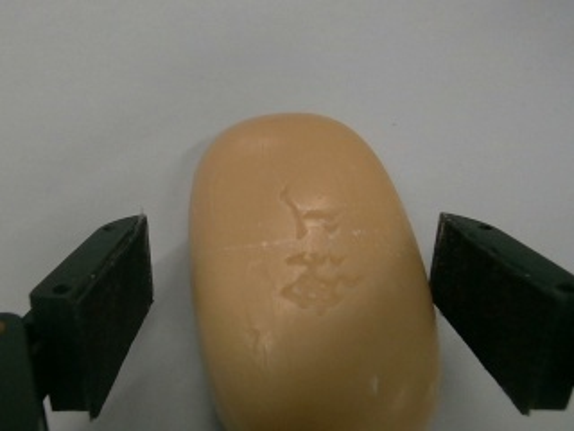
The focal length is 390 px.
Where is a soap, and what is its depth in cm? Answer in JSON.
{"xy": [313, 304], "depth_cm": 8.5}
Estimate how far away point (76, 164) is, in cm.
12.7
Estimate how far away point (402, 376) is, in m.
0.081
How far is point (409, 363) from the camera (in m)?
0.083
